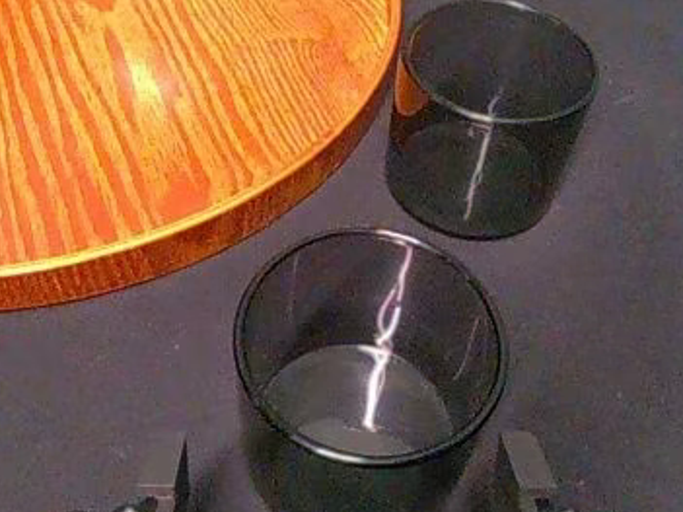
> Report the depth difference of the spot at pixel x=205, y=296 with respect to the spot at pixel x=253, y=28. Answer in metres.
-0.089 m
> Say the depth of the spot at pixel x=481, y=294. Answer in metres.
0.199 m
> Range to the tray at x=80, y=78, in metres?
0.318 m
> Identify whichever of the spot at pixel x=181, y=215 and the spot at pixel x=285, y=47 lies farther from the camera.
the spot at pixel x=285, y=47
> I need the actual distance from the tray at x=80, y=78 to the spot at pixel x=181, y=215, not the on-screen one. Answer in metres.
0.092 m
